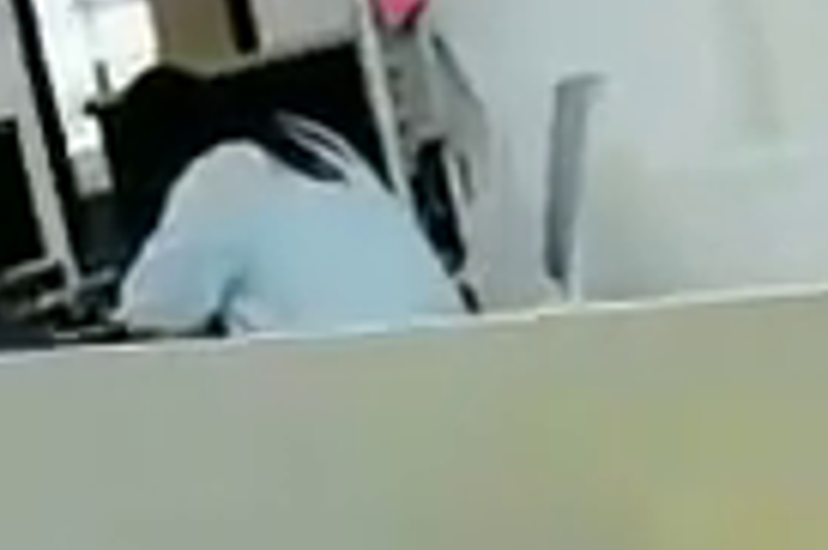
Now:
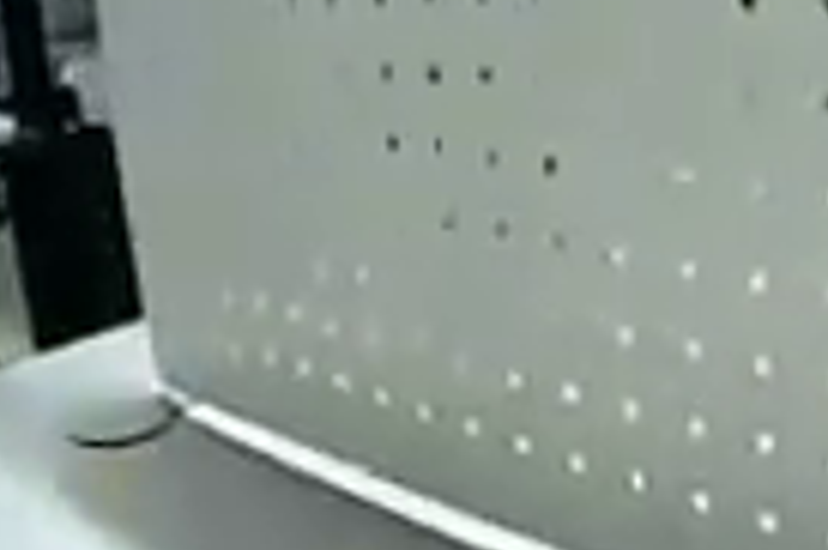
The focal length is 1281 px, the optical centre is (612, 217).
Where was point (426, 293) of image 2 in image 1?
out of view
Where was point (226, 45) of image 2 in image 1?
out of view
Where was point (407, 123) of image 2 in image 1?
out of view
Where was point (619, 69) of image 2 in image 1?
out of view
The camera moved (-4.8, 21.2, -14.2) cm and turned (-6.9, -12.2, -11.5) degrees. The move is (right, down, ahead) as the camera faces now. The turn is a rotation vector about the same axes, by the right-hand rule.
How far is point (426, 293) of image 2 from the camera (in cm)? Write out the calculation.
Same point in image 1: out of view, so can't triangulate
Depth ≈ 45.6 cm
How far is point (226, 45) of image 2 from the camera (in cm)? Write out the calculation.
Same point in image 1: out of view, so can't triangulate
Depth ≈ 50.3 cm
